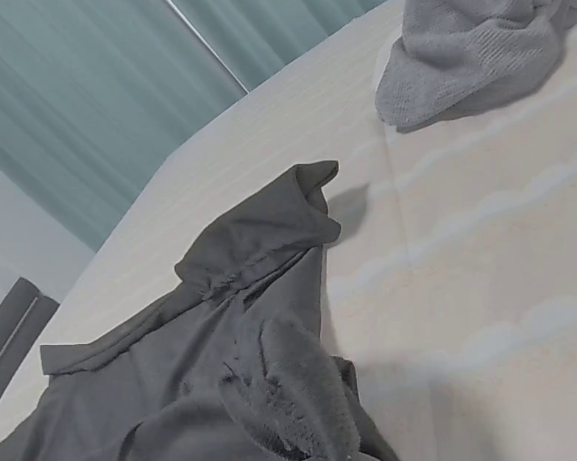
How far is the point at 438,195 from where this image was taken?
0.737ft

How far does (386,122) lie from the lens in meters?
0.324

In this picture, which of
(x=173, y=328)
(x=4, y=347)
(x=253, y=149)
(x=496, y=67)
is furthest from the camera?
(x=4, y=347)

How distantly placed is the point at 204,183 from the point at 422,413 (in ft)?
1.965

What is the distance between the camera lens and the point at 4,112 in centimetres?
190.9

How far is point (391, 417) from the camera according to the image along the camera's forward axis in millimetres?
145

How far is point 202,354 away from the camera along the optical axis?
0.272 m

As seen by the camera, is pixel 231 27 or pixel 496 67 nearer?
pixel 496 67

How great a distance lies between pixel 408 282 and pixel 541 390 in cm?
9.1

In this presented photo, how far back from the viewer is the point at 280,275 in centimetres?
27.3

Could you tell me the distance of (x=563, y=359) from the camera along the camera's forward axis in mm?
111

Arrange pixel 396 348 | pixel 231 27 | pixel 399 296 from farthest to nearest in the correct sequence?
pixel 231 27
pixel 399 296
pixel 396 348

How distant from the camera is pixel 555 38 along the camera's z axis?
0.753ft

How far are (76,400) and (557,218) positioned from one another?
18.23 inches

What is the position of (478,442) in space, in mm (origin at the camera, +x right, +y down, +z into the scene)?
(67, 75, 113)

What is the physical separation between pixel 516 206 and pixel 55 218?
2.787 m

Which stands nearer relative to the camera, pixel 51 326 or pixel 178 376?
pixel 178 376

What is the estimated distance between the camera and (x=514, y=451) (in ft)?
0.335

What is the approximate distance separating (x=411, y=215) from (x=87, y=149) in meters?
2.181

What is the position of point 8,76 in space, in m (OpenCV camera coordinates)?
(-1.515, -0.844, 1.761)

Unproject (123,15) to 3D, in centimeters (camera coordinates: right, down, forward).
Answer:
(-72.5, -93.1, 149.6)

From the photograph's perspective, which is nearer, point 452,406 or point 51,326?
point 452,406

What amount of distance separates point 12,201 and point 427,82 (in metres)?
2.666
